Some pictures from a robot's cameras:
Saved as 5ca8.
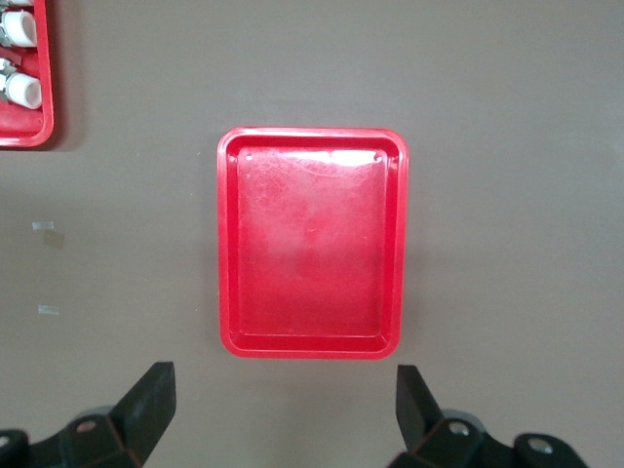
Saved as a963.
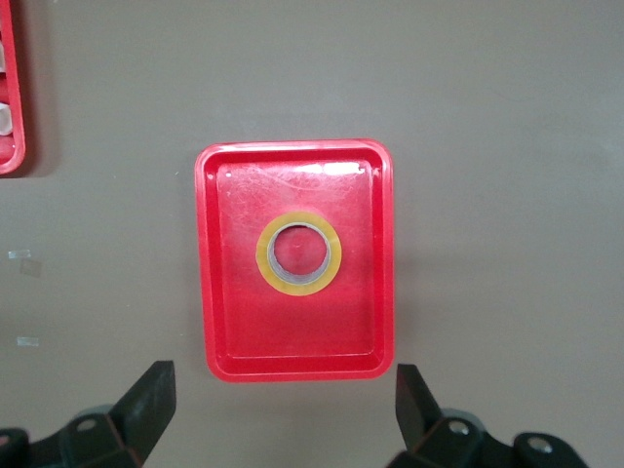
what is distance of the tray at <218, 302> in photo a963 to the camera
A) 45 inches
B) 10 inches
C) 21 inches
C) 21 inches
